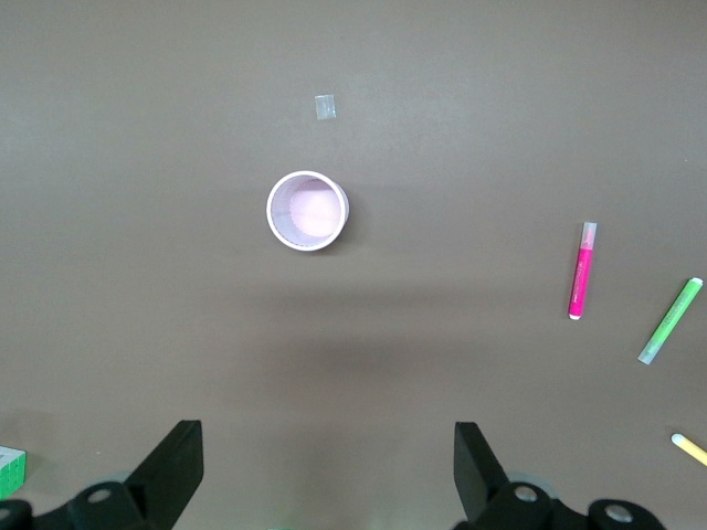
Query: What is the distance that the fingertips are from the pale pink cup?
Result: About 43.8 cm
